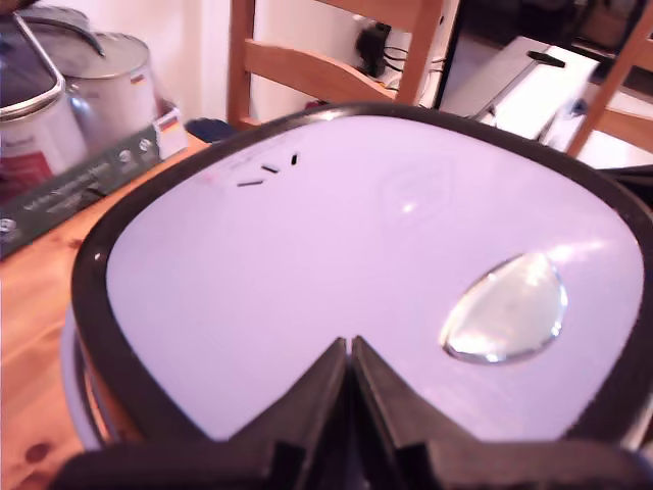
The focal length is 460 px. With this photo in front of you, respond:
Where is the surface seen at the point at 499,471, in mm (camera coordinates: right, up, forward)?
(19, -26, 53)

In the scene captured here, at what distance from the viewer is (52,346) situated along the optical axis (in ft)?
1.244

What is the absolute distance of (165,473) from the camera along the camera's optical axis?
0.178 ft

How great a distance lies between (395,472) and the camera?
0.075 m

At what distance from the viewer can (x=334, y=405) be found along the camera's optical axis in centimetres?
9.8

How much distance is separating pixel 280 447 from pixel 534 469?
30mm

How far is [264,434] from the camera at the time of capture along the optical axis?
0.268ft

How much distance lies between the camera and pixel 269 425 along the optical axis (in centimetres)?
8.5

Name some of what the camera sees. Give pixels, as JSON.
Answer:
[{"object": "clear oval window", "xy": [508, 309]}]

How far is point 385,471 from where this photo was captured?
8.4 cm

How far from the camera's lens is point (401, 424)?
8.4 cm

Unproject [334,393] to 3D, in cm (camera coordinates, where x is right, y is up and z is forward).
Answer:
(0.1, -3.2, 9.9)
